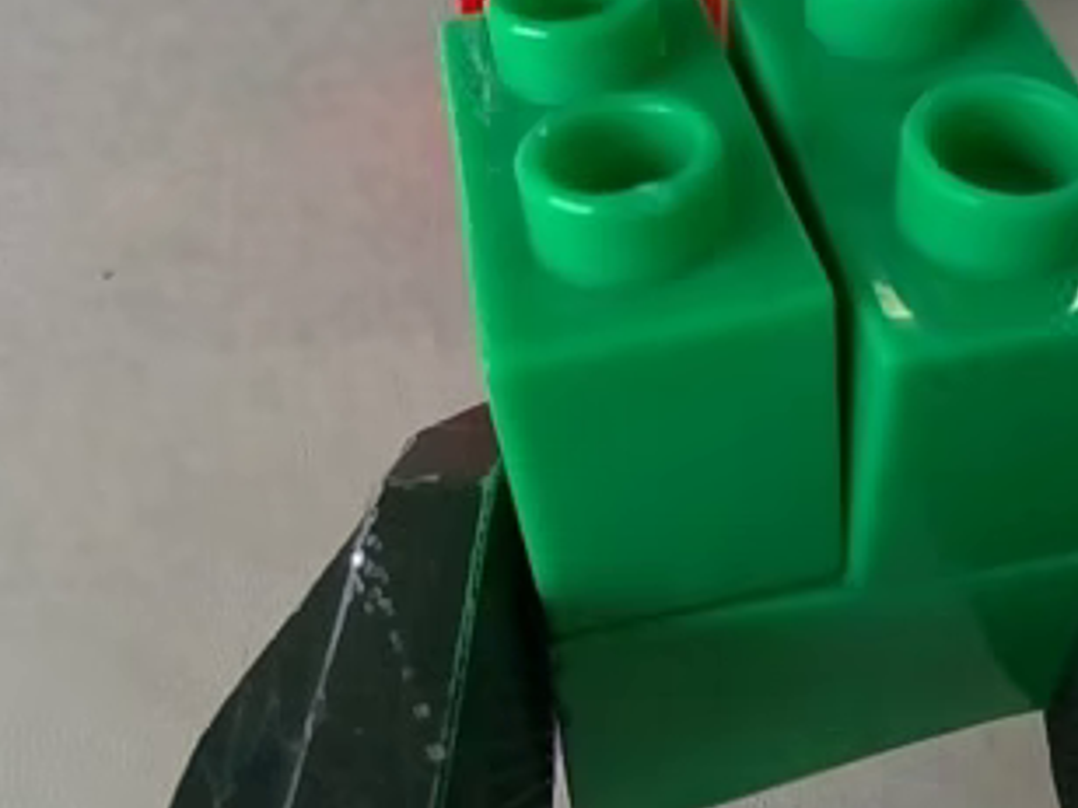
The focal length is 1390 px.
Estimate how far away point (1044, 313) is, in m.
0.07
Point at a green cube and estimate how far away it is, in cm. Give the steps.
Location: (652, 302)
Edges: (475, 311), (811, 243)
Span in pixels = √((811 − 475)² + (311 − 243)²) = 343 px
True span ≈ 1.7 cm
Distance from the camera = focal length × true span / span in pixels = 1390 × 1.7 / 343 = 6.9 cm
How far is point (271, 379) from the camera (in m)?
0.15
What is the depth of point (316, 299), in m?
0.16
